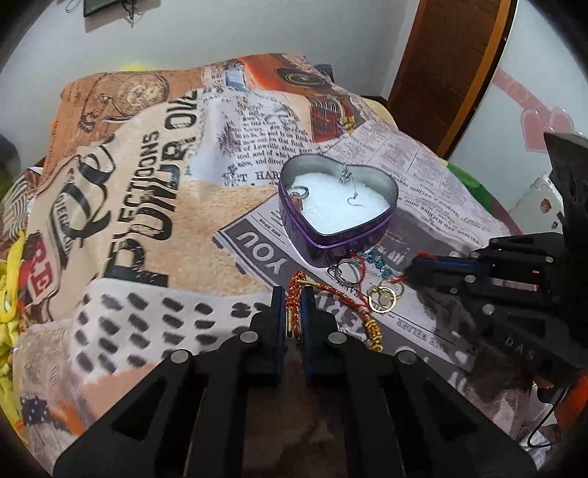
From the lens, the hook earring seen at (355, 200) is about 18.2 cm away.
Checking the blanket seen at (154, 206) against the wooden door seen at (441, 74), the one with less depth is the blanket.
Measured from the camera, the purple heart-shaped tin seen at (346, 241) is 14.9 cm away.
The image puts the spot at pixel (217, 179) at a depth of 19.4 cm.
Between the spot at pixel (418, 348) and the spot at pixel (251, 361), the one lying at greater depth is the spot at pixel (418, 348).
